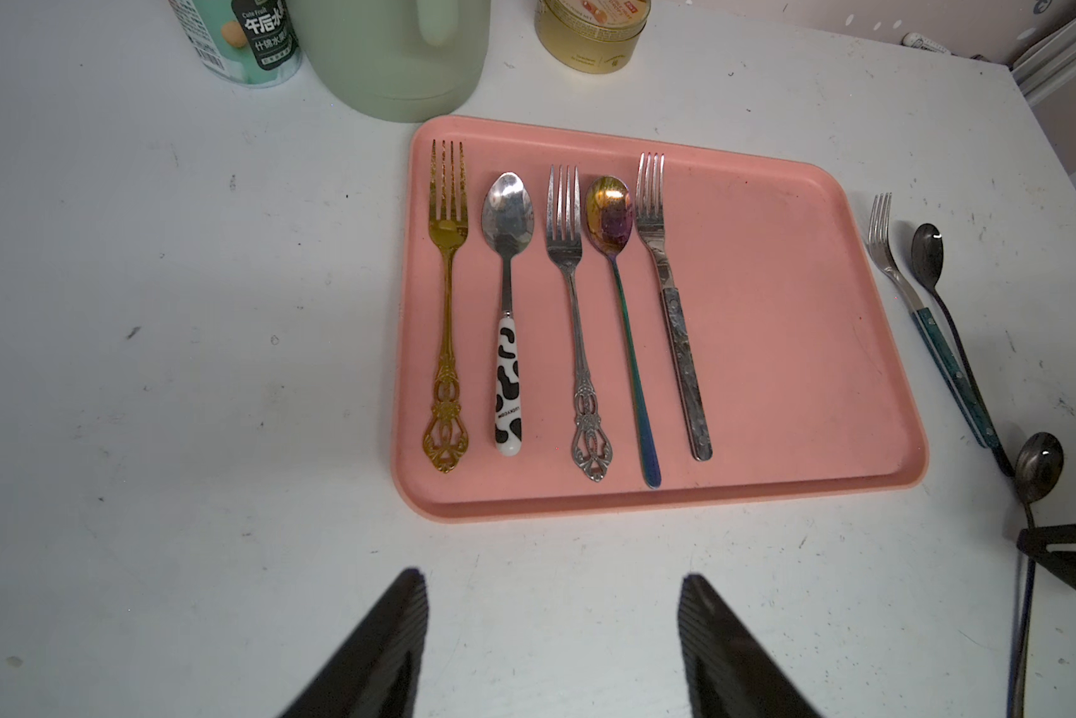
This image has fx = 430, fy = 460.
The real-world width of the pink tray is close to 0.27m.
In camera coordinates, the spoon @ (507, 221) has a depth of 0.30m.
